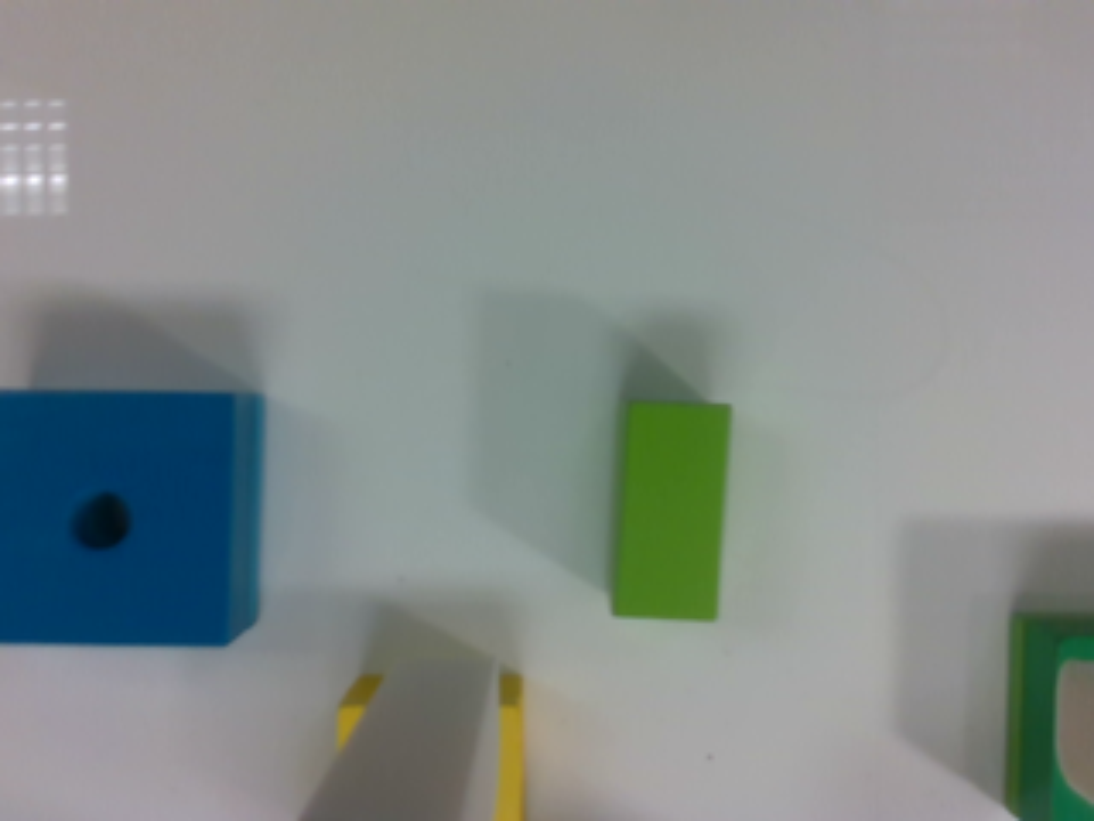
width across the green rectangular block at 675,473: 2.8 cm.
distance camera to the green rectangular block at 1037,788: 29.6 cm.
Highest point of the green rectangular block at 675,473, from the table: 2.8 cm.
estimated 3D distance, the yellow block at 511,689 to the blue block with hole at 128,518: 12.3 cm.
